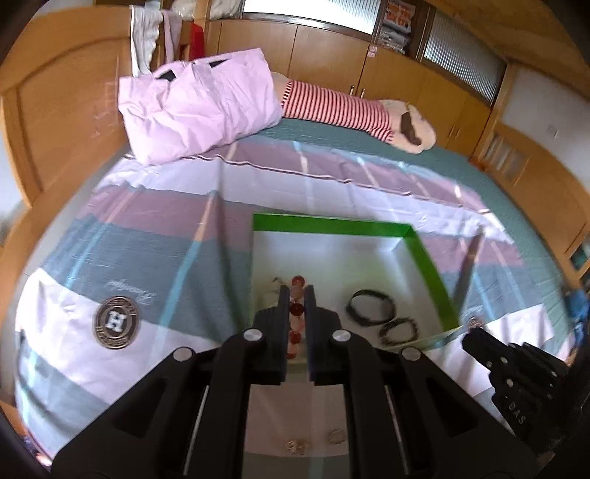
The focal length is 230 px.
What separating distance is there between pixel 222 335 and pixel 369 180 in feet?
1.76

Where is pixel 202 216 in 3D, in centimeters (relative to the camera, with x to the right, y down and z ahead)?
(-16.5, -3.2, 38.6)

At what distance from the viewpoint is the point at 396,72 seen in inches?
36.14

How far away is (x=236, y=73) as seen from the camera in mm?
570

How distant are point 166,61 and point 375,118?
900 millimetres

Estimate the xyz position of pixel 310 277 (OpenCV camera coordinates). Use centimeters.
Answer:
(2.4, 6.4, 33.8)

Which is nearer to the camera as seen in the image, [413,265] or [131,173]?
[413,265]

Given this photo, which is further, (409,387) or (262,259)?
(262,259)

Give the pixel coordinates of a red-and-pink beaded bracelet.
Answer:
(296, 319)

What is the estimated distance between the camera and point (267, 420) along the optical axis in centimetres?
18.6

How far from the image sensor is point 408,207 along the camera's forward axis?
0.54 meters

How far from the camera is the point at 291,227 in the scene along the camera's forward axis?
336 mm

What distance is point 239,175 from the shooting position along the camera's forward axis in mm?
501

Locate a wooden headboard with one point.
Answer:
(63, 121)

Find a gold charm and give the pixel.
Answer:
[297, 446]

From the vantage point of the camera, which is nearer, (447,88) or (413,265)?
(413,265)

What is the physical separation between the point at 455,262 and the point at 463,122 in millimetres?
1323

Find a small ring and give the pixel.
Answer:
(336, 437)

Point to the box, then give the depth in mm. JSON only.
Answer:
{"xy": [332, 224], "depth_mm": 341}

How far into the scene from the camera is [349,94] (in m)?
1.03

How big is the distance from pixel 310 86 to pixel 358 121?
0.27m

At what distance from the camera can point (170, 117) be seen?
1.539 ft
